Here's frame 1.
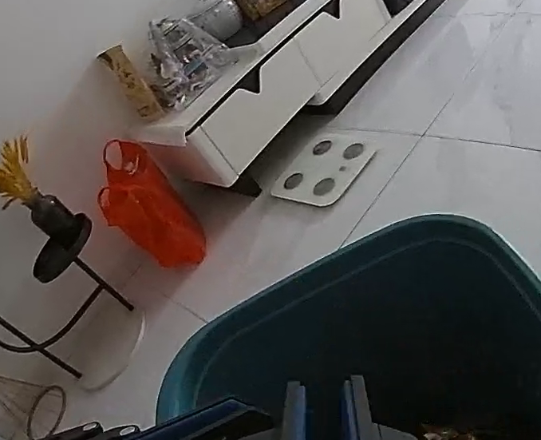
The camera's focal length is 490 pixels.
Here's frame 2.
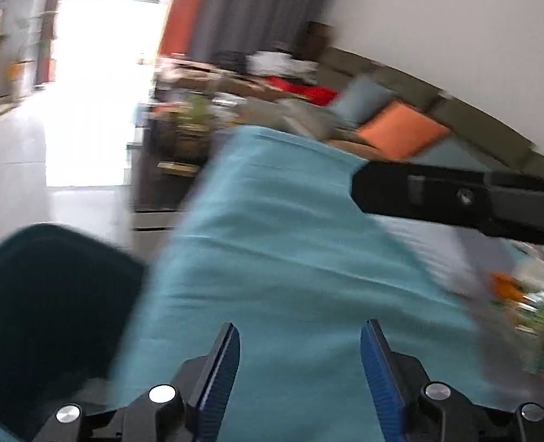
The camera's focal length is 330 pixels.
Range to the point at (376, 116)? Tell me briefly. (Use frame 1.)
1.70 metres.
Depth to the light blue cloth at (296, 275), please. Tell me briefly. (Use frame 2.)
Around 0.22 metres.
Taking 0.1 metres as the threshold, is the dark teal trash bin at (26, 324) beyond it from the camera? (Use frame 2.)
Yes.
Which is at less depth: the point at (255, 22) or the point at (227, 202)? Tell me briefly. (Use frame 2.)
Should be the point at (227, 202).
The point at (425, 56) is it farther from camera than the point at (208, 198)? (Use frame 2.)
Yes.
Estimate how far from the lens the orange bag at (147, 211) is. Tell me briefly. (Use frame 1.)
Its depth is about 1.62 metres.
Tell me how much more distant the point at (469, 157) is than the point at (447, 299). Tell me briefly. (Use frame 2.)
The gap is 1.31 metres.
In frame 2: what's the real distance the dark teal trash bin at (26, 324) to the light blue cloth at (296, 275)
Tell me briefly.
~0.23 metres
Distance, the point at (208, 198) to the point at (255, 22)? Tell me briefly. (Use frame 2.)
Approximately 3.65 metres.
